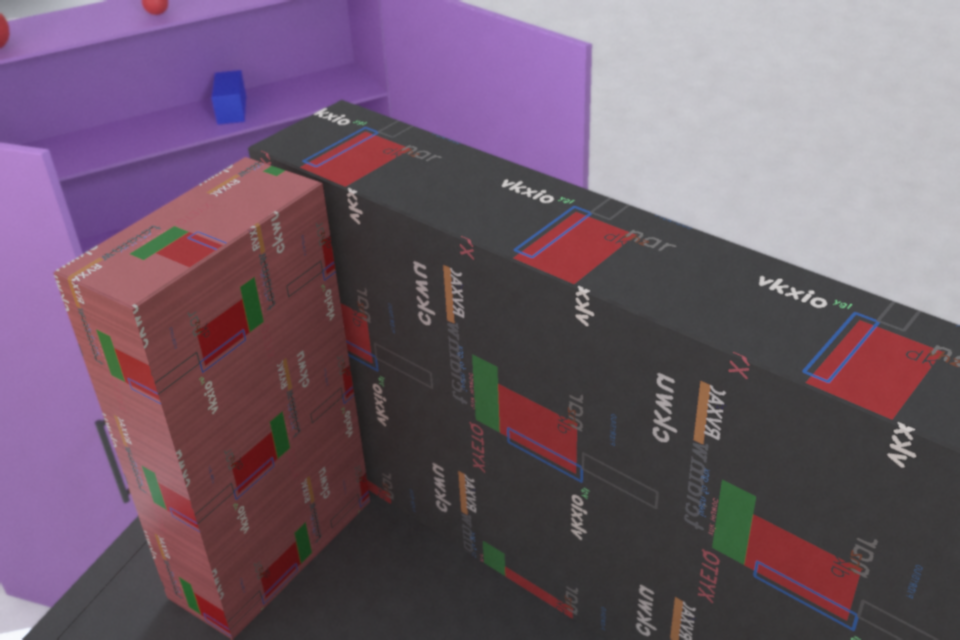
Is the surface at [463, 134] nearer the camera than the box seen at [225, 384] is? -> no
Is the surface at [789, 312] nearer the camera than the surface at [292, 409] is? -> yes
Is the surface at [150, 313] nearer the camera than the surface at [274, 119] is? -> yes
Is the surface at [833, 273] nearer the camera than the surface at [160, 37] is? -> no
Judging from the image, how far is the box seen at [225, 384] from the surface at [160, 37] (centimeters)? A rough figure will do. -> 154
How distant is the surface at [789, 312] from the surface at [150, 313] (centimeters)? A rough figure will do. -> 20
